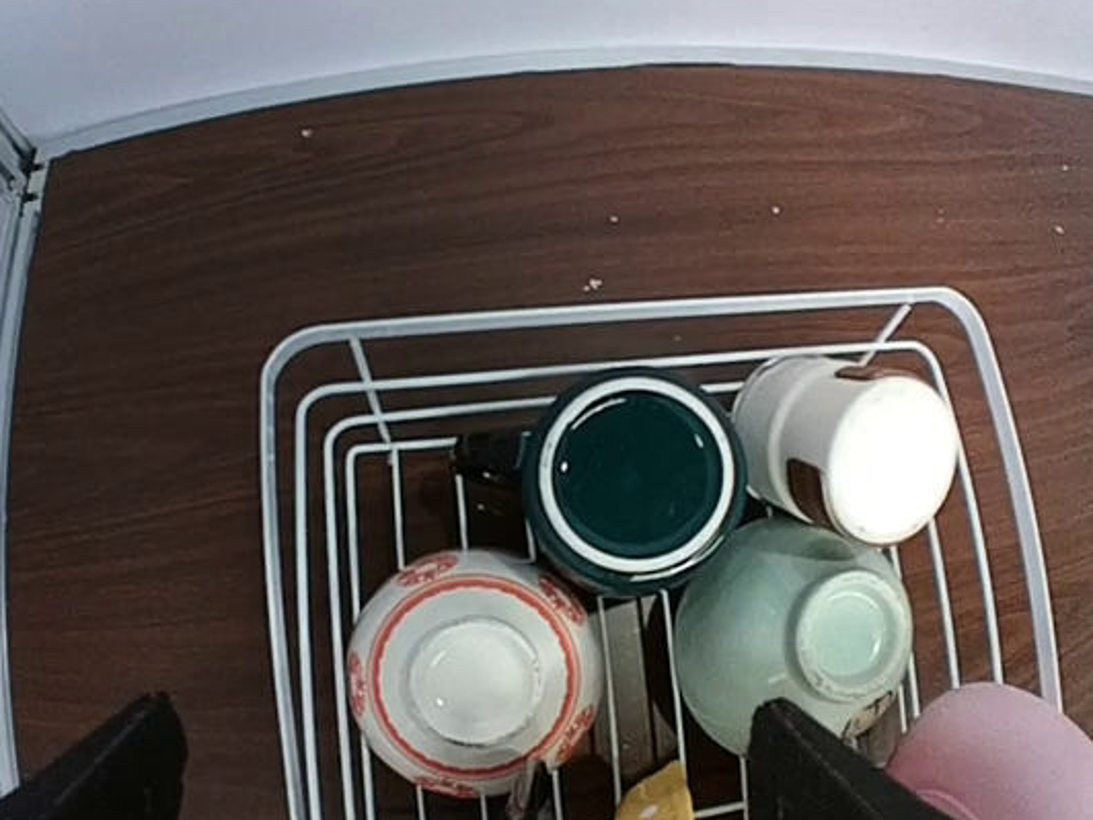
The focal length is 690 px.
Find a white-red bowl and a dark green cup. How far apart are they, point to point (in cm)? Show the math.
White-red bowl: pixel (473, 650), depth ≈ 23.6 cm
Dark green cup: pixel (629, 471), depth ≈ 23.6 cm
Difference in the image plane ≈ 8.5 cm
Depth difference = 23.6 - 23.6 = 0.0 cm
Distance = sqrt(difference in the image plane^2 + depth difference^2) = sqrt(8.5^2 + 0.0^2) = 8.5 cm
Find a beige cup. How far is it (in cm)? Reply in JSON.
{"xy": [853, 444], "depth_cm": 22.2}
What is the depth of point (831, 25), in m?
0.447
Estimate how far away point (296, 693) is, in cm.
30.8
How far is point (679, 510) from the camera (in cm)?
22.8
